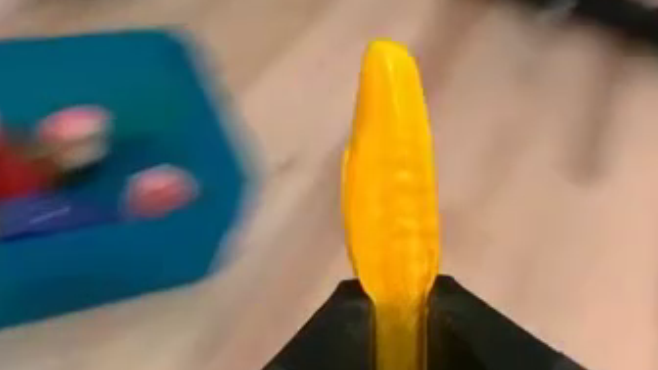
Where along the depth axis is the yellow toy banana located at 392,220, counting from the camera?
It's about 100 millimetres away.

Now determine: the surface at 608,263 or the teal tupperware located at 126,261, which is farther from the camera?
The surface at 608,263 is deeper.

depth of the surface at 445,65
Approximately 509 millimetres.

the surface at 373,327 vs the surface at 588,198, which is further away
The more distant is the surface at 588,198.

The surface at 653,294 to the yellow toy banana located at 392,220, how far?
About 351 millimetres apart.

